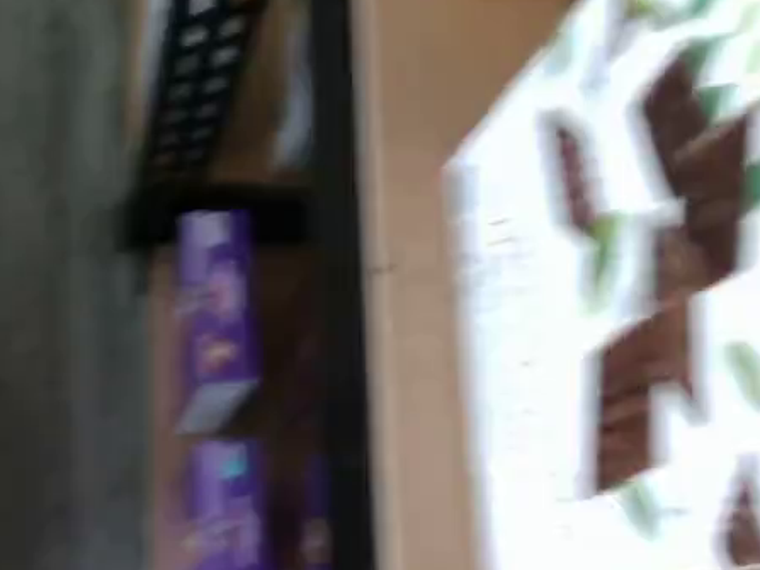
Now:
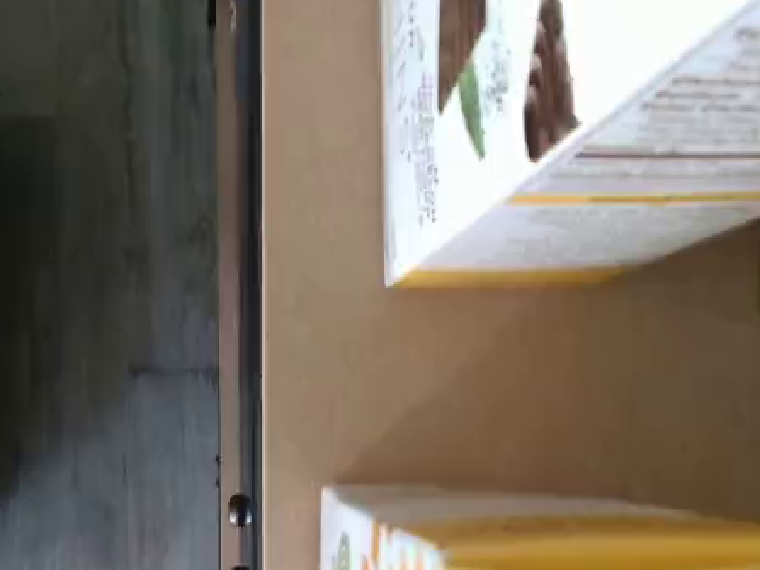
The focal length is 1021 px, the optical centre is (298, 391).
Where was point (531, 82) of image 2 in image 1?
[733, 519]
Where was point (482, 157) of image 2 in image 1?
[651, 539]
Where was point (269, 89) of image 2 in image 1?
[389, 445]
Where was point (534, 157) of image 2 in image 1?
[729, 564]
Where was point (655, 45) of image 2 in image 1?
out of view
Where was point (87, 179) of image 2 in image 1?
[18, 438]
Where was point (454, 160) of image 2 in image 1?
[612, 536]
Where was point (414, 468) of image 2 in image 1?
out of view
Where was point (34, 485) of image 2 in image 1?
out of view
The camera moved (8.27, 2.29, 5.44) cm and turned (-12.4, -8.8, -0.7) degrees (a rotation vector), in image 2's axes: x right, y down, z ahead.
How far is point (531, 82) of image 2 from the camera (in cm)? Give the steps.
Same point in image 1: (733, 519)
Lens distortion: small
With the camera's turn undone = (733, 519) rotated by (12.4, 8.8, 0.7) degrees = (930, 305)
Shift in x = 930 − 531 = 399 px
Pixels from centre = 930 − 298 = 632 px
Depth = (focal length × move right − pixels from centre × move ahead) ÷ shift = (1021 × 8.27 − 632 × 5.44) ÷ 399 = (8443.67 − 3438.08) ÷ 399 = 5005.59 ÷ 399 = 12.5 cm
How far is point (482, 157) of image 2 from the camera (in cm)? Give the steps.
Same point in image 1: (651, 539)
Lens distortion: small
With the camera's turn undone = (651, 539) rotated by (12.4, 8.8, 0.7) degrees = (834, 324)
Shift in x = 834 − 482 = 352 px
Pixels from centre = 834 − 298 = 536 px
Depth = (focal length × move right − pixels from centre × move ahead) ÷ shift = (1021 × 8.27 − 536 × 5.44) ÷ 352 = (8443.67 − 2915.84) ÷ 352 = 5527.83 ÷ 352 = 15.7 cm
